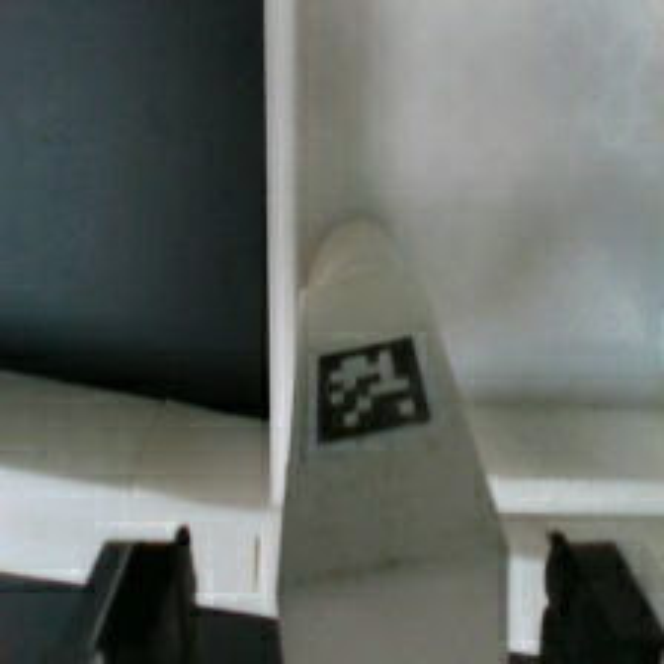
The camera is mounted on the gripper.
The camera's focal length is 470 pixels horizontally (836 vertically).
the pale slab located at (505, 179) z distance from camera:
141 millimeters
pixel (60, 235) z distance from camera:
143 millimeters
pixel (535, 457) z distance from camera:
143 millimeters
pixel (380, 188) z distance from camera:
141 millimeters
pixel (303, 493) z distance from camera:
74 millimeters
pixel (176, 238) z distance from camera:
144 millimeters
